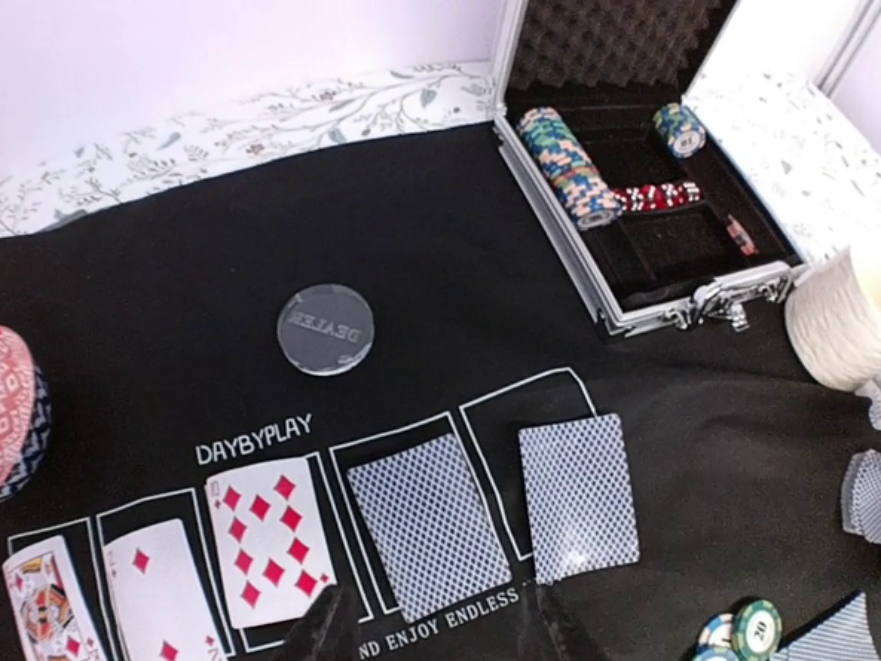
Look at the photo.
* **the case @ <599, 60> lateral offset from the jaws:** right: 5.2in
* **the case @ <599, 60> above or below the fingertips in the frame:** above
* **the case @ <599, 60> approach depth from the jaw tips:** 14.4in
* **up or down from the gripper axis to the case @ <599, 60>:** up
